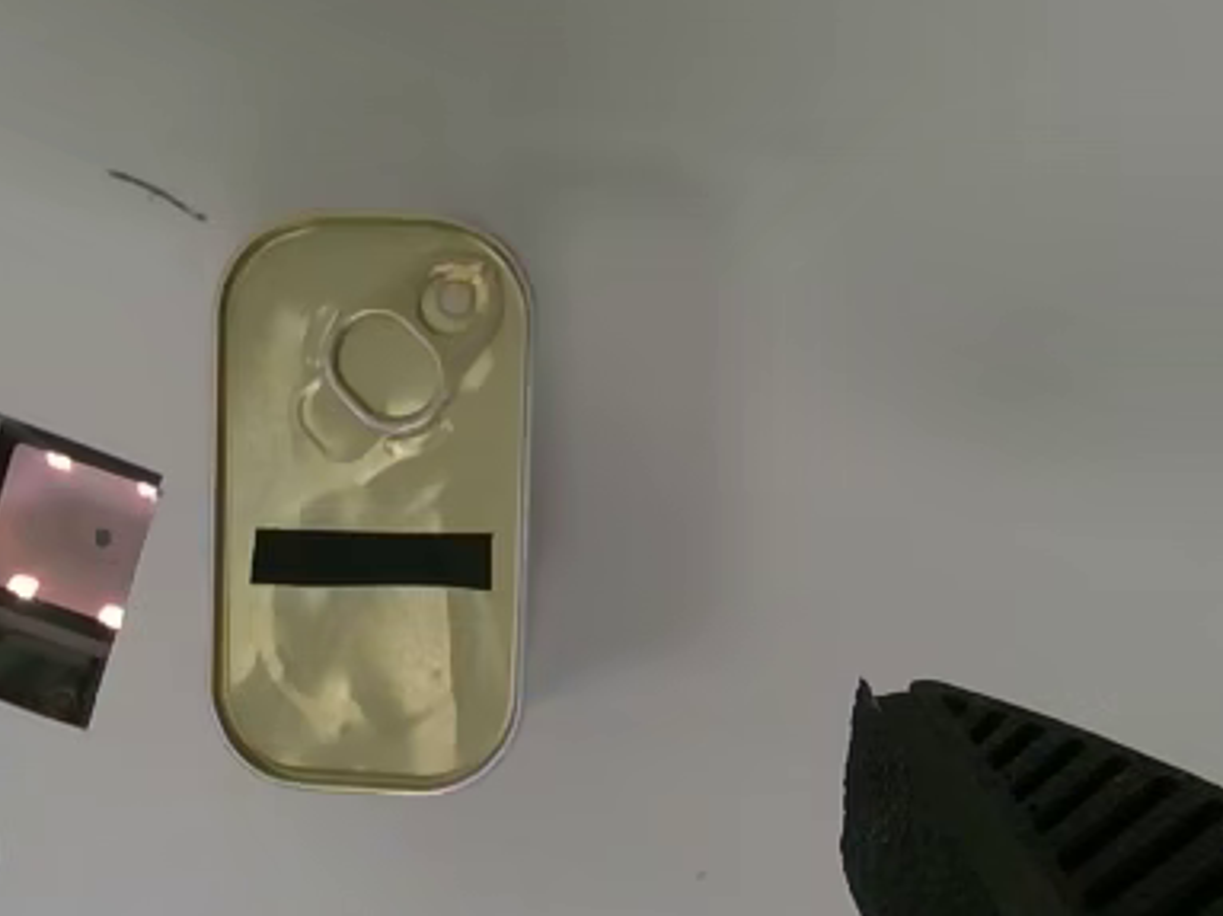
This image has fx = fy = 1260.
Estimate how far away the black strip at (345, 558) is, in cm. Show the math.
Actual size ≈ 4.2 cm
Edges: (253, 557), (490, 561)
Apparent size = √((490 − 253)² + (561 − 557)²) = 237 px
Distance = focal length × actual size / apparent size = 1260 × 4.2 / 237 = 22.3 cm
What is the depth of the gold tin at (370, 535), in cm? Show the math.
Actual size ≈ 10.2 cm
Edges: (367, 790), (376, 218)
Apparent size = √((376 − 367)² + (790 − 218)²) = 572 px
Distance = focal length × actual size / apparent size = 1260 × 10.2 / 572 = 22.5 cm
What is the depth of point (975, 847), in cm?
8.9
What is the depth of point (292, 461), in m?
0.220
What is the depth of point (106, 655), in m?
0.279
